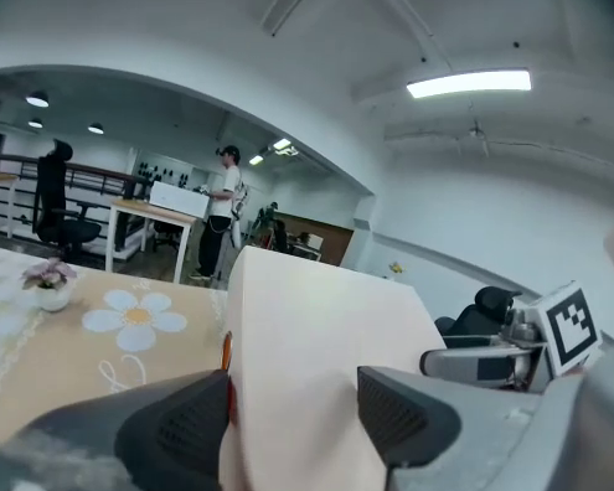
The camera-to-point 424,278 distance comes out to two hundred forty-one centimetres.
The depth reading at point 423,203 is two hundred sixty-three centimetres.
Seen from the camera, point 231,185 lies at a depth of one hundred ninety-seven centimetres.
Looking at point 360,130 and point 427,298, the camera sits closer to point 427,298.
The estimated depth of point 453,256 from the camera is two hundred twelve centimetres.
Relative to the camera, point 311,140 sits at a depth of two hundred forty-two centimetres.
